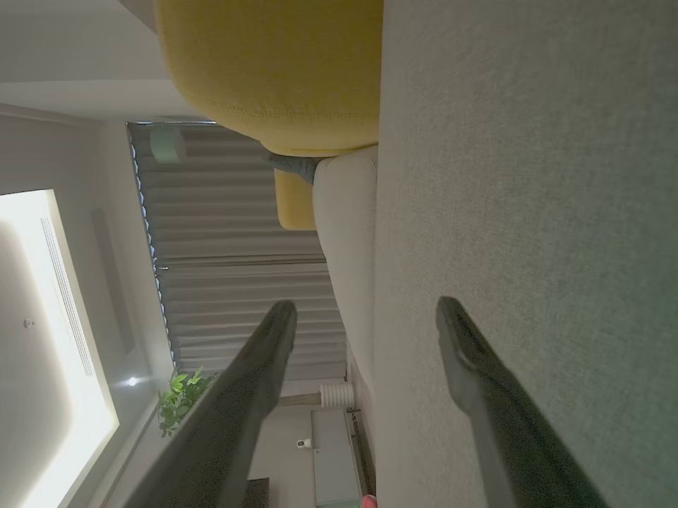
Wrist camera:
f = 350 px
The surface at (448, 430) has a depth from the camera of 22 centimetres.
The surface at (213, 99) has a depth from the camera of 54 centimetres.
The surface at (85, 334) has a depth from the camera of 306 centimetres.
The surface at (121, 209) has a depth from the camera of 368 centimetres.
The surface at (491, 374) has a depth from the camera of 7 centimetres.
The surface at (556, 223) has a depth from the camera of 12 centimetres.
